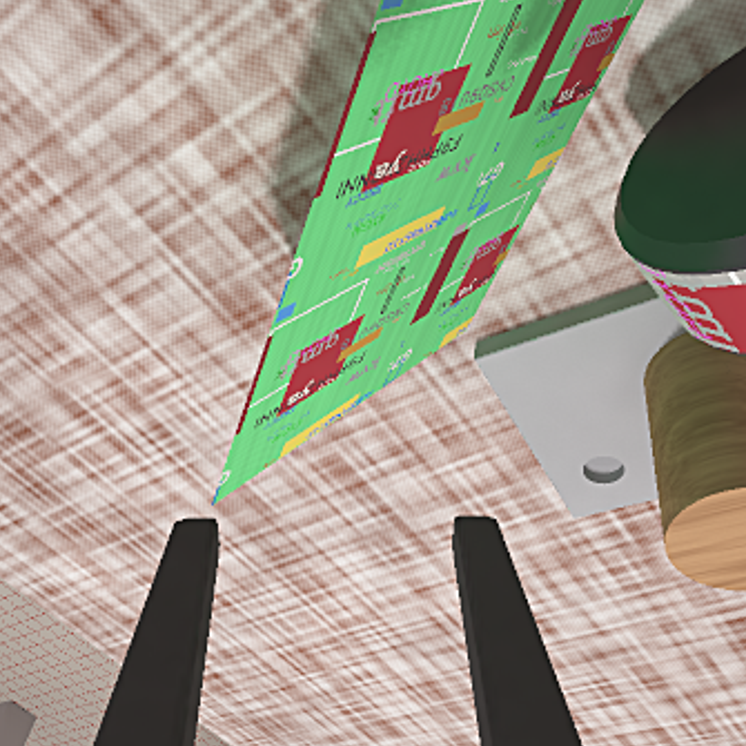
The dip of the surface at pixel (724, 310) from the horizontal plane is 39 degrees.
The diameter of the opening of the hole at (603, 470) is 0.014 meters.
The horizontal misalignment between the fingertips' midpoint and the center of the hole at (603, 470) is 0.144 meters.
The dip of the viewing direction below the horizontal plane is 48 degrees.
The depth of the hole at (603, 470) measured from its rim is 0.005 meters.
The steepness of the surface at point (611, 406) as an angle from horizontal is 0 degrees.
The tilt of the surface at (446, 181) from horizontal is 59 degrees.
